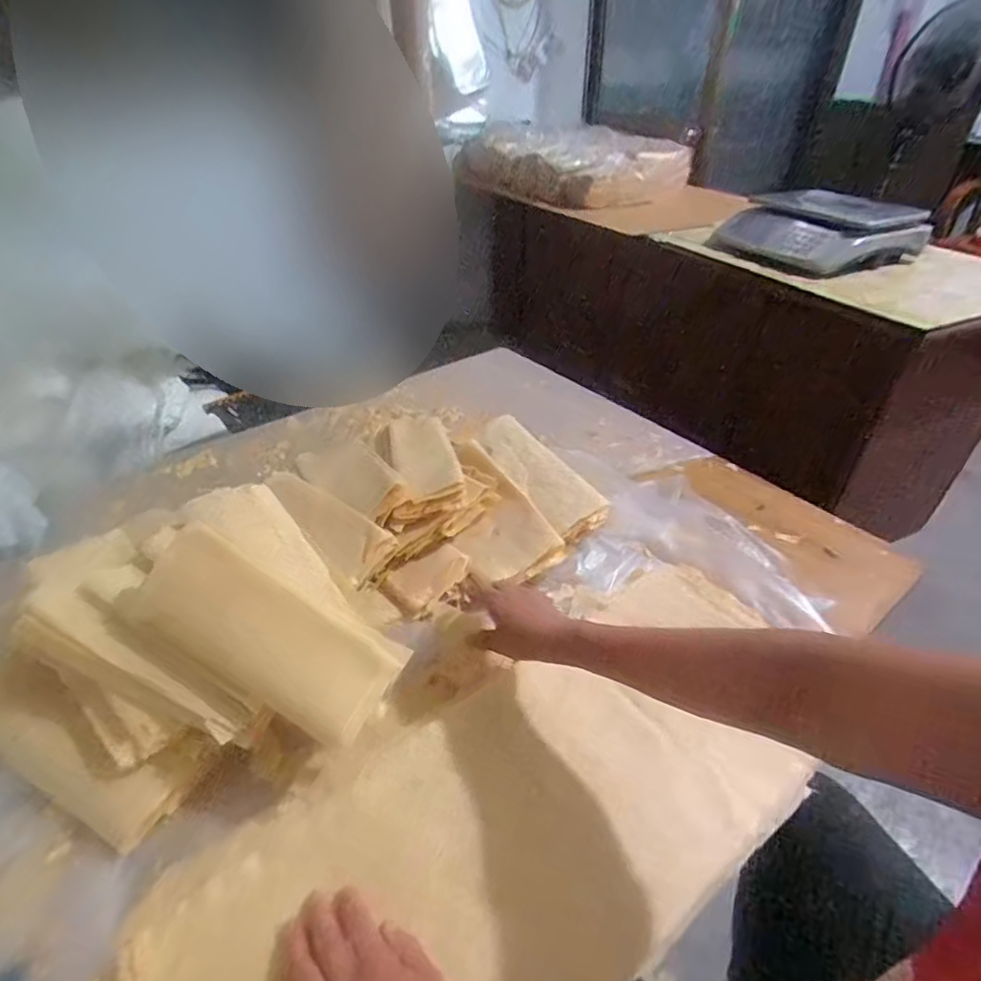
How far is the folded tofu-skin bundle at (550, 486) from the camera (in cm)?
87.9
